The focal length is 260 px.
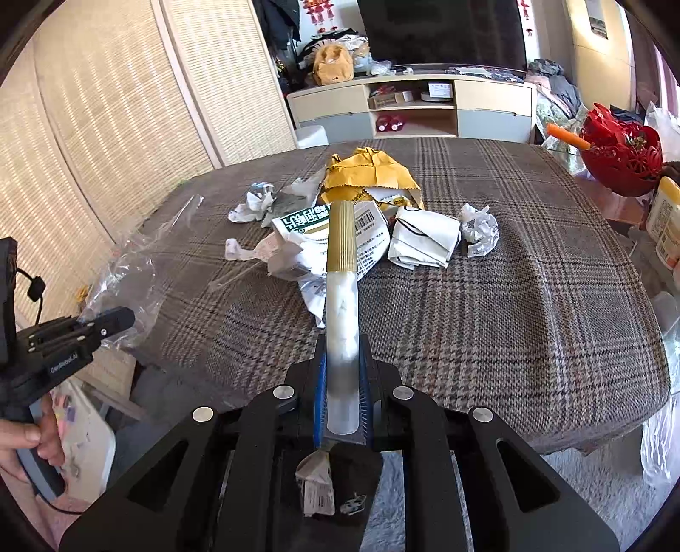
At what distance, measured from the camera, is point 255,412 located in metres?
0.065

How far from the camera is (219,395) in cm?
19.4

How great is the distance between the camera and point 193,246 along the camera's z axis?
37.0cm

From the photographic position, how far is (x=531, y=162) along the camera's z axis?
335mm

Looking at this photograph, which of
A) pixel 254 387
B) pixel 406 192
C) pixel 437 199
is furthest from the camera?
pixel 437 199

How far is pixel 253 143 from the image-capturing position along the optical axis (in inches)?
35.29

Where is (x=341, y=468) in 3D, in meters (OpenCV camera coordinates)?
(0.004, 0.324, 0.365)

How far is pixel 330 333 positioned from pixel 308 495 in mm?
418

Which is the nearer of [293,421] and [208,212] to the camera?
[293,421]

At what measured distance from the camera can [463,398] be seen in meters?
0.148

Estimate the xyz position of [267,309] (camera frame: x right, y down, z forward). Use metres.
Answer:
(-0.068, 0.029, 0.242)

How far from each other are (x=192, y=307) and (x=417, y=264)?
0.251 meters

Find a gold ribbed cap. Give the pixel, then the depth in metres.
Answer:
[342, 239], 0.120 metres

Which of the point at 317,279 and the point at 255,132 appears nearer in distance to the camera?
the point at 317,279

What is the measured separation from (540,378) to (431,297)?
114 millimetres

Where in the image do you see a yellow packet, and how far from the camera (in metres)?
(370, 183), 0.235 metres

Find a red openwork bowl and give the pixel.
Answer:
(621, 157)

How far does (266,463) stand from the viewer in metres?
0.047

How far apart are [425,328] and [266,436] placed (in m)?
0.160

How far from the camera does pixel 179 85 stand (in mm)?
536
